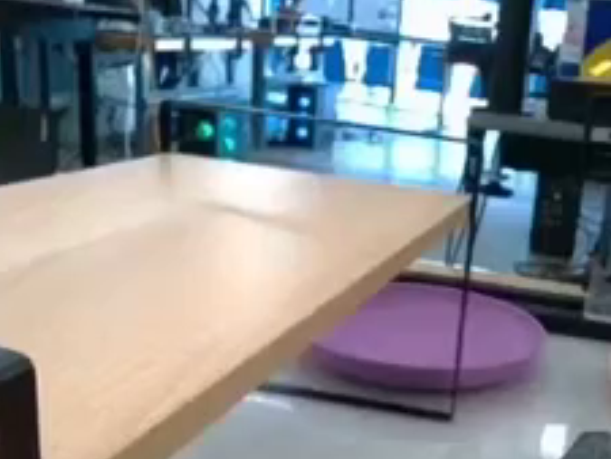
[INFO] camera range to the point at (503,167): 112.4 cm
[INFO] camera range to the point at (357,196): 50.6 cm
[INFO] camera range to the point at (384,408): 57.4 cm
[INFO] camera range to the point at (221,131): 453.3 cm
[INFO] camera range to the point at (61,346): 26.3 cm
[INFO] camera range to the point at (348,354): 60.6 cm
